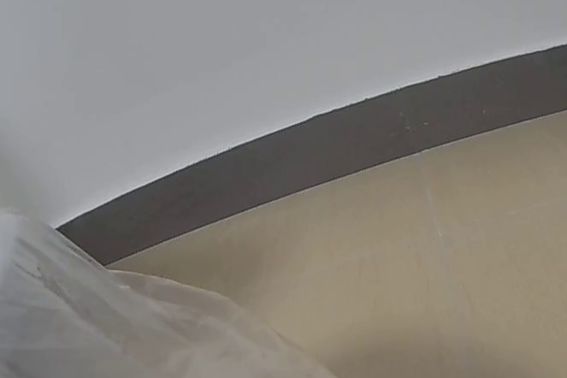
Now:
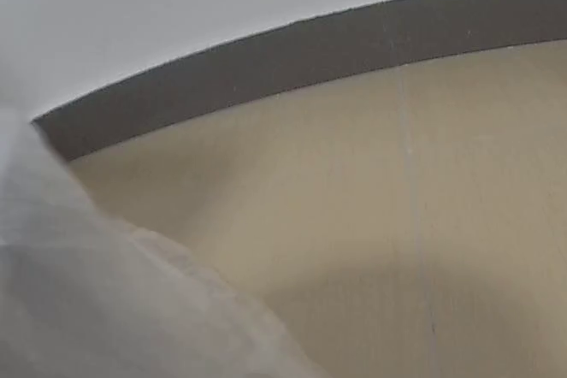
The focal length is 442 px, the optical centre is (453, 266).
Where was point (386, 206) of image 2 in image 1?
[423, 292]
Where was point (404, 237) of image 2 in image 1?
[445, 322]
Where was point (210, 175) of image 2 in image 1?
[239, 274]
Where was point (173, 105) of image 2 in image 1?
[198, 207]
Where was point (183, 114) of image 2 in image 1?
[209, 215]
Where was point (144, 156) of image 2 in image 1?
[173, 259]
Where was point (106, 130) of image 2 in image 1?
[133, 234]
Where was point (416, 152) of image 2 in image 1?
[446, 234]
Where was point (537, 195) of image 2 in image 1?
out of view
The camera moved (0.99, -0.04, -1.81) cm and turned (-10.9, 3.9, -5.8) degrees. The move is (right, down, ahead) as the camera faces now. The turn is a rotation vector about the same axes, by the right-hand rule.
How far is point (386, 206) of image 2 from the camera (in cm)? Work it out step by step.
Match in image 1: (423, 292)
Lens distortion: small
With the camera's turn undone = (423, 292) rotated by (10.9, -3.9, 5.8) degrees = (394, 203)
Disparity in x = 394 - 386 = 8 px, too small to triangulate
Depth ~ 40.7 cm
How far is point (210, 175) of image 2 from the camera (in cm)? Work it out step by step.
Match in image 1: (239, 274)
Lens distortion: too large to triangulate
Depth ~ 48.0 cm
